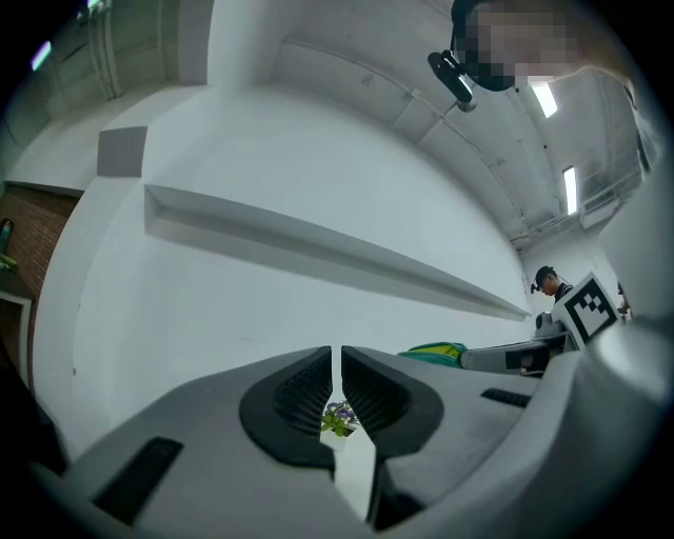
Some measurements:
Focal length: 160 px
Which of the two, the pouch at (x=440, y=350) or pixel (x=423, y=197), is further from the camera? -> pixel (x=423, y=197)
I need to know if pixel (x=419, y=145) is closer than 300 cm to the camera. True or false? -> true
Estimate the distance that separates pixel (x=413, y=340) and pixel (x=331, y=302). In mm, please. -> ~513 mm
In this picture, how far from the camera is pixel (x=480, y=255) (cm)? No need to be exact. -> ~118 cm
